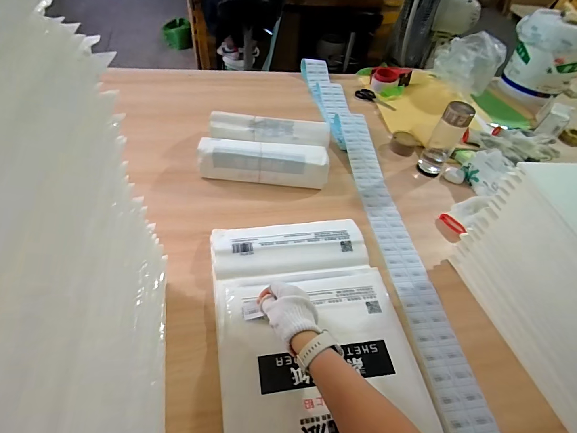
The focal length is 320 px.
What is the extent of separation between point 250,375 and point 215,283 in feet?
0.54

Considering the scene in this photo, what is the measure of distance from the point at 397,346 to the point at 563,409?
0.839 feet

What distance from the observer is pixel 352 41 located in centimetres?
248.7

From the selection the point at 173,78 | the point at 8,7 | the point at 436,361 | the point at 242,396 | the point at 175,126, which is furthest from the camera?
the point at 173,78

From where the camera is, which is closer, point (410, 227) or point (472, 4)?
point (410, 227)

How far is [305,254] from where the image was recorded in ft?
2.02

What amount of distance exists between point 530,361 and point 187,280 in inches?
23.65

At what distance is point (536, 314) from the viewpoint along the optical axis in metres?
0.51

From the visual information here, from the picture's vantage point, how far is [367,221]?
72.0 cm

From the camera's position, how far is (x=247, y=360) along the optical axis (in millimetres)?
485

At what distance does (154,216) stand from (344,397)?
492 millimetres

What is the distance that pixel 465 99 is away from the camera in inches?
43.22

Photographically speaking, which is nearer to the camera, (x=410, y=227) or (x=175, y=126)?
(x=410, y=227)

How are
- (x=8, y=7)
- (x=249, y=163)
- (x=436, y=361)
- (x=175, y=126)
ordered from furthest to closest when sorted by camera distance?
1. (x=175, y=126)
2. (x=249, y=163)
3. (x=436, y=361)
4. (x=8, y=7)

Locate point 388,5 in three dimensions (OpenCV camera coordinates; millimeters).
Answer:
(747, -1580, 2401)

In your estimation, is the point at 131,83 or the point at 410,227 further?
the point at 131,83

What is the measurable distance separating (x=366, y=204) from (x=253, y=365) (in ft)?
1.46

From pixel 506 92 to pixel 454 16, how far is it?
1.109 feet

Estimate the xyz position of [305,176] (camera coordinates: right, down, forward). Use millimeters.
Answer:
(39, -92, 737)

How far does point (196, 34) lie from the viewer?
222.4 centimetres

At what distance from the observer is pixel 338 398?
1.239 feet

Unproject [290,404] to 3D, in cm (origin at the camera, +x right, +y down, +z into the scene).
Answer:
(0.3, 26.2, 44.7)

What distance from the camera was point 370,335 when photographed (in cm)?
53.3
